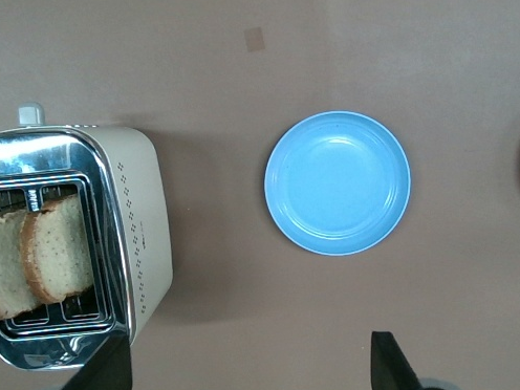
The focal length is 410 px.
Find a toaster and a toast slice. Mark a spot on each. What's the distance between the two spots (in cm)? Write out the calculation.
Toaster: at (35, 163), depth ≈ 38.3 cm
Toast slice: at (52, 240), depth ≈ 38.5 cm
Offset across the image ≈ 7.6 cm
Depth offset = 38.5 - 38.3 = 0.2 cm
Distance = √(offset across the image² + depth offset²) = √(7.6² + 0.2²) = 7.6 cm
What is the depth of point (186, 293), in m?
0.595
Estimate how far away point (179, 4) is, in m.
0.537
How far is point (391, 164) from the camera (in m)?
0.559
